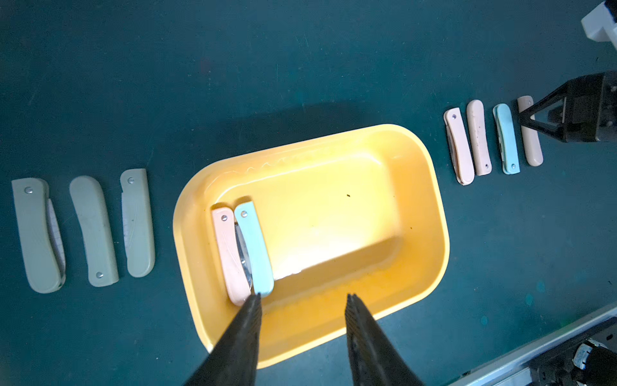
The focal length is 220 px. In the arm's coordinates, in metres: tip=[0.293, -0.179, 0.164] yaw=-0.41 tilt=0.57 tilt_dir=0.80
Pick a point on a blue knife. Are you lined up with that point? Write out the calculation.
Blue knife: at (254, 250)
Where the gripper would land: (277, 244)
Error right in the image ≈ -0.024 m
Error up in the image ≈ -0.003 m
Image right, in the arm's axes = (cos(yaw), sin(yaw)) = (cos(-0.41), sin(-0.41)) = (0.917, -0.399)
Image up, in the arm's axes = (-sin(yaw), cos(yaw)) = (0.399, 0.917)
Move = error right × image right + error up × image up = -0.024 × (0.917, -0.399) + (-0.003) × (0.399, 0.917) = (-0.023, 0.007) m
New position = tip + move = (0.293, -0.179) + (-0.023, 0.007) = (0.270, -0.172) m
Distance to move = √((-0.023)² + 0.007²) = 0.024 m
Lined up (within 0.02 m)? 0.024 ≥ 0.02, so no
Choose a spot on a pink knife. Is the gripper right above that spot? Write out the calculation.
Pink knife: at (230, 254)
Where the gripper would land: (277, 244)
Error right in the image ≈ -0.048 m
Error up in the image ≈ -0.005 m
Image right, in the arm's axes = (cos(yaw), sin(yaw)) = (cos(-0.41), sin(-0.41)) = (0.917, -0.399)
Image up, in the arm's axes = (-sin(yaw), cos(yaw)) = (0.399, 0.917)
Move = error right × image right + error up × image up = -0.048 × (0.917, -0.399) + (-0.005) × (0.399, 0.917) = (-0.046, 0.015) m
New position = tip + move = (0.293, -0.179) + (-0.046, 0.015) = (0.247, -0.164) m
Distance to move = √((-0.046)² + 0.015²) = 0.048 m
Lined up (within 0.02 m)? 0.048 ≥ 0.02, so no
